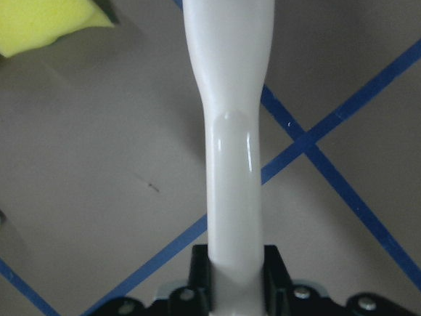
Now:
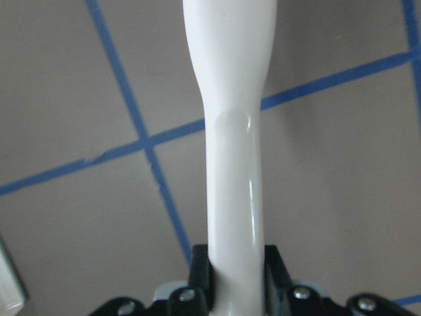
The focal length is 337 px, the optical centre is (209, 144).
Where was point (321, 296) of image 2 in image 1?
on the gripper
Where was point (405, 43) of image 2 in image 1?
out of view
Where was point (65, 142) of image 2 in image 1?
out of view
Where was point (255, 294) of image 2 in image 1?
moved
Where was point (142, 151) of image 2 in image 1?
out of view
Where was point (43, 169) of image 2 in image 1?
out of view
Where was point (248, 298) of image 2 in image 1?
moved
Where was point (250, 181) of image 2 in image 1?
moved
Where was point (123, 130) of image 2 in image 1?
out of view
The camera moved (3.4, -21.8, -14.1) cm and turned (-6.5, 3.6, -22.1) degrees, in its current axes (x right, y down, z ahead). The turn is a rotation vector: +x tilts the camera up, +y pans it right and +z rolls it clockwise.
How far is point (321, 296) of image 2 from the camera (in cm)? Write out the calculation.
In image 1: it moves with the camera, so can't triangulate
Estimated depth ~ 11.4 cm
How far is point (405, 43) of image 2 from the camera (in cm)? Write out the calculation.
In image 1: out of view, so can't triangulate
Estimated depth ~ 27.1 cm
